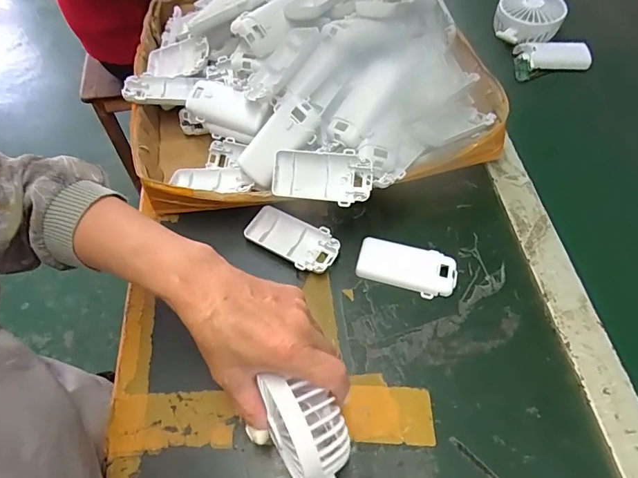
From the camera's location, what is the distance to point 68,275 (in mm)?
1132

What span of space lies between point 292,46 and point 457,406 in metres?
0.381

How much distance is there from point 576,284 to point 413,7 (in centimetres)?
37.8

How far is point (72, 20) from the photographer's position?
70.4 cm

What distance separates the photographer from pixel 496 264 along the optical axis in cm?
43.4

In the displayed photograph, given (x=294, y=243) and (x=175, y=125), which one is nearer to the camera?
(x=294, y=243)

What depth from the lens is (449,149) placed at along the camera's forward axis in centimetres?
43.9

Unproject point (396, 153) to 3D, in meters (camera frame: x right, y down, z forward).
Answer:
(0.076, -0.085, 0.423)

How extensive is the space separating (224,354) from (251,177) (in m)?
0.212

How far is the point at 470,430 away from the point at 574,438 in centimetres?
8.0

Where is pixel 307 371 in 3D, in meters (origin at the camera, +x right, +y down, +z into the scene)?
(-0.008, 0.088, 0.279)

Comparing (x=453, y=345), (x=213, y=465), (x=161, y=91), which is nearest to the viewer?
(x=213, y=465)

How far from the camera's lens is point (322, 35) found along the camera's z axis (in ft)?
1.414

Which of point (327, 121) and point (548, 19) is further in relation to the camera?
point (548, 19)

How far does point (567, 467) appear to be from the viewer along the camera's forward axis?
341mm

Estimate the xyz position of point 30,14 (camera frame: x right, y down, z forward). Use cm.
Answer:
(-142.2, -110.6, 199.3)

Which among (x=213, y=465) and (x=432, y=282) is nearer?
(x=213, y=465)

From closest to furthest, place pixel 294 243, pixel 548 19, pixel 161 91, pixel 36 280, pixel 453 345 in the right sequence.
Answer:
pixel 453 345
pixel 294 243
pixel 161 91
pixel 548 19
pixel 36 280

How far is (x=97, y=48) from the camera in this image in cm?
73.7

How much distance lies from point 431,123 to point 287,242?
7.58 inches

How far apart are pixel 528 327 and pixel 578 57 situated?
0.413 meters

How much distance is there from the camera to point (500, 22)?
1.999ft

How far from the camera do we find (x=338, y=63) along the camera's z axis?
0.429 meters
